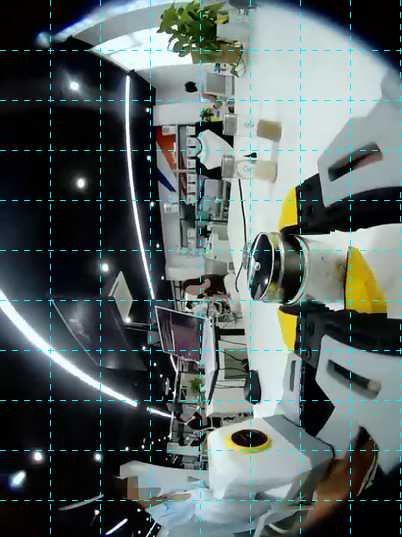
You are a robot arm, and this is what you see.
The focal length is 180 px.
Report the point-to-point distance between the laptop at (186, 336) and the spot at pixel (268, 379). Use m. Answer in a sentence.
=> In the real scene, the laptop at (186, 336) and the spot at pixel (268, 379) are separated by 0.51 metres, point to point.
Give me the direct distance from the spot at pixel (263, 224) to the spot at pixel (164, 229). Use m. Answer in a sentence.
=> The spot at pixel (263, 224) and the spot at pixel (164, 229) are 5.56 metres apart.
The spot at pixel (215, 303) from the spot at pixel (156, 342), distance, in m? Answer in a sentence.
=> From the spot at pixel (215, 303) to the spot at pixel (156, 342) it is 2.54 metres.
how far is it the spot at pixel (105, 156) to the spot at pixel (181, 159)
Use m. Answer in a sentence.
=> The real-world distance between the spot at pixel (105, 156) and the spot at pixel (181, 159) is approximately 2.32 metres.
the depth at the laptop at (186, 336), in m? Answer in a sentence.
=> Along the camera's viewing axis, the laptop at (186, 336) is 0.77 metres out.
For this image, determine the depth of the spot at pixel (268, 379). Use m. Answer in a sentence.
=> The spot at pixel (268, 379) is at a depth of 0.31 metres.
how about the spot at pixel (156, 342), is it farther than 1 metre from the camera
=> Yes
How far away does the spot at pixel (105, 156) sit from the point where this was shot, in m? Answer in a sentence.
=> Along the camera's viewing axis, the spot at pixel (105, 156) is 2.59 metres out.
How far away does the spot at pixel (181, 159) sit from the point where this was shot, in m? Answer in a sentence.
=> The spot at pixel (181, 159) is at a depth of 4.25 metres.
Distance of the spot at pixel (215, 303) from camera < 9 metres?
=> Yes
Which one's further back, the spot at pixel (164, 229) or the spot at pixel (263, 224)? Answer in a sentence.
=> Checking the spot at pixel (164, 229) against the spot at pixel (263, 224), the farther from the camera turns out to be the spot at pixel (164, 229).
